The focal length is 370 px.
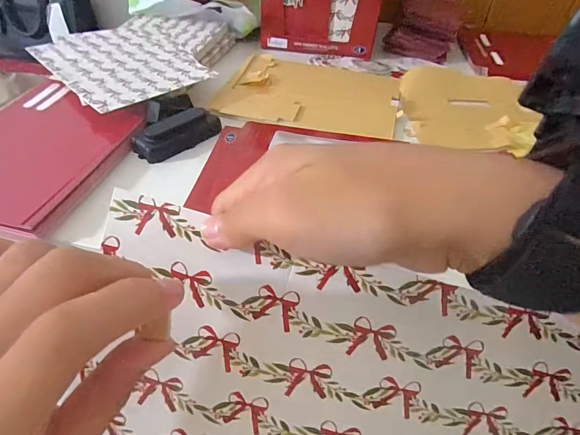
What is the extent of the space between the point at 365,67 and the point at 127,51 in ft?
1.25

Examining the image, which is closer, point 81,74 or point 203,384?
point 203,384

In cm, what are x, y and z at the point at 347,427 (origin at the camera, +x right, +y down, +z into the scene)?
(2.6, 9.8, 17.3)

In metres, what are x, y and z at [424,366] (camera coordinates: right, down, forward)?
(0.060, 0.067, 0.169)

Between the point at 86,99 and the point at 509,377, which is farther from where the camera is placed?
the point at 86,99

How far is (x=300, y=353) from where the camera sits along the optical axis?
0.17m

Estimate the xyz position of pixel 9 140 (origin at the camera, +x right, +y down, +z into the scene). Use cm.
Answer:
(-33.7, -9.2, 43.2)

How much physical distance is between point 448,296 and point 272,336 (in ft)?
0.26

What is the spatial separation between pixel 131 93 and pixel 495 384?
0.48 m

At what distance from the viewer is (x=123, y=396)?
12.8cm

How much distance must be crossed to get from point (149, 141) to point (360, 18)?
0.42 meters

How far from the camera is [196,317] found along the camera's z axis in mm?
166

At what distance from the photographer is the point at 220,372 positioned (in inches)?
6.64

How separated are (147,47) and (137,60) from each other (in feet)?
0.18

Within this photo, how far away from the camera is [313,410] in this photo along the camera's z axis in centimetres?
17.0

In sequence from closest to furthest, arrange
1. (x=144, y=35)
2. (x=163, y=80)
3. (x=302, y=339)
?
(x=302, y=339) → (x=163, y=80) → (x=144, y=35)

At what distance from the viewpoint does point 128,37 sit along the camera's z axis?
1.989 ft

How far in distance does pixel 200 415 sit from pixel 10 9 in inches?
44.22

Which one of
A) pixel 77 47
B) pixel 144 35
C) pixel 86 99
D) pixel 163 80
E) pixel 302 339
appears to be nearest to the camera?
pixel 302 339

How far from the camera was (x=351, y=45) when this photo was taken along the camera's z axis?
65.1 centimetres

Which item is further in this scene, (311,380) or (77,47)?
(77,47)

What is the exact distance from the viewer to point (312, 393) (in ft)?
0.55

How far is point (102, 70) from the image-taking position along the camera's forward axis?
516 millimetres
